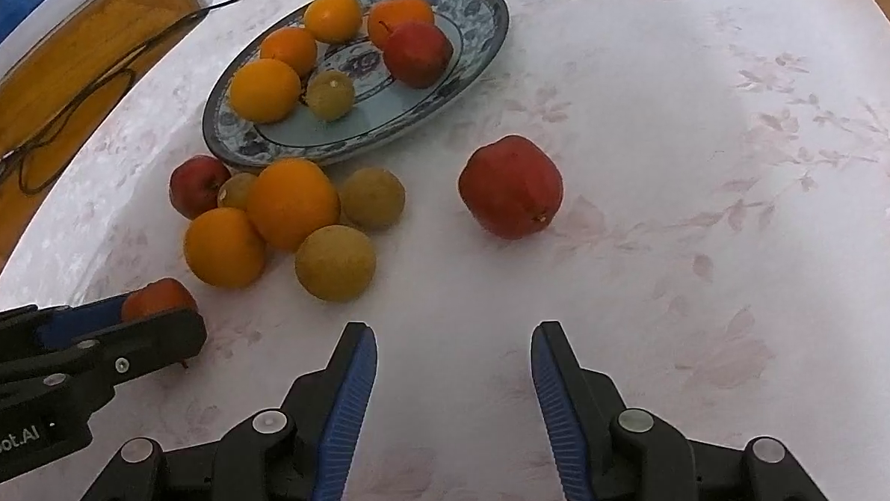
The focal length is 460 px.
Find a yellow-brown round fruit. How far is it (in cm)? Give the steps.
Pixel: (336, 258)
Endpoints: (295, 263), (376, 263)
Size in pixels = 376 - 295 = 81 px
Real size: about 2.7 cm
Depth = focal length * real size / size in pixels = 460 * 2.7 / 81 = 15.3 cm
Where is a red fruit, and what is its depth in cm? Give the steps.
Pixel: (511, 184)
Endpoints: (483, 147), (542, 229)
Size in pixels = sqrt((542 - 483)^2 + (229 - 147)^2) = 101 px
Real size: about 3.2 cm
Depth = focal length * real size / size in pixels = 460 * 3.2 / 101 = 14.6 cm
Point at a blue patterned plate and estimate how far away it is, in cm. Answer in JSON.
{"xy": [469, 12], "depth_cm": 24.0}
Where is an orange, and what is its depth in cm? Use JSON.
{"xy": [291, 201], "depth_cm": 15.4}
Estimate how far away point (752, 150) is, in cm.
15.1
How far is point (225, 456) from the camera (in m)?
0.064
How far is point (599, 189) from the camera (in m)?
0.160
